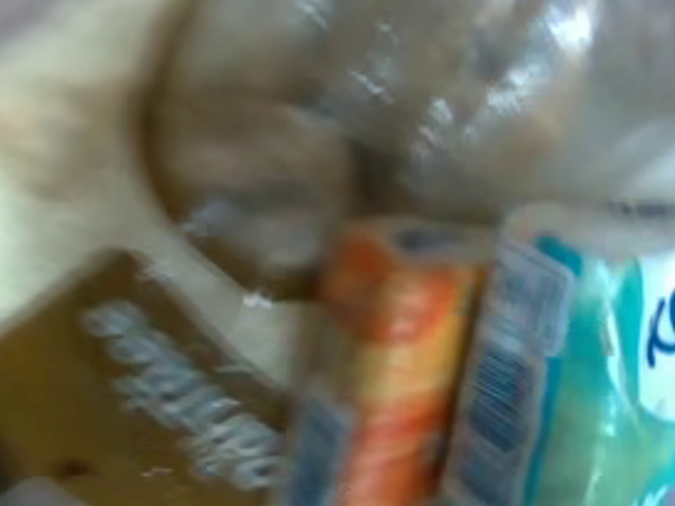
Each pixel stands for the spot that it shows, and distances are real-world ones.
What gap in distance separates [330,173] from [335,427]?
4.3 centimetres

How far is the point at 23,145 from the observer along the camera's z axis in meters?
0.140

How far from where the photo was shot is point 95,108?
0.142m

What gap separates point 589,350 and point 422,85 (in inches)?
2.32

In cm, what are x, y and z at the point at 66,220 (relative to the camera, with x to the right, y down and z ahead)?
(-4.8, -0.6, 14.0)

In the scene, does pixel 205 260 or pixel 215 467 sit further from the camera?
pixel 215 467

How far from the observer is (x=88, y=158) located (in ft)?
0.456

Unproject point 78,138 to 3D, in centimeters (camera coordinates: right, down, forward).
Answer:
(-4.6, -2.0, 14.0)

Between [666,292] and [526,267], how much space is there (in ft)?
0.059

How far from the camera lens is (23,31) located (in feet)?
0.500

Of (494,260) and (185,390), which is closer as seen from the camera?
(494,260)

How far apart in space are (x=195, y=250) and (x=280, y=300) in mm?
17

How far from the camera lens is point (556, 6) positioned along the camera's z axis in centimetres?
14.1

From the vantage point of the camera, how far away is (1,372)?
0.511 ft

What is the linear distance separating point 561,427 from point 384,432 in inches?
1.17

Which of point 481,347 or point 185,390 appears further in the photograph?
point 185,390

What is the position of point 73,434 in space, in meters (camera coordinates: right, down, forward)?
(-0.055, 0.038, 0.163)

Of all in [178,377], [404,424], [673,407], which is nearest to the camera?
[673,407]

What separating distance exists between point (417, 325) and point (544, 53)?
0.181 ft

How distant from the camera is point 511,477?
0.116 metres

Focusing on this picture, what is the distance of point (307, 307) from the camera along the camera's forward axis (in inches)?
5.58

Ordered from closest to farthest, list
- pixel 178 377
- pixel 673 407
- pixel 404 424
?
1. pixel 673 407
2. pixel 404 424
3. pixel 178 377

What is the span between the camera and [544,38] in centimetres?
14.3
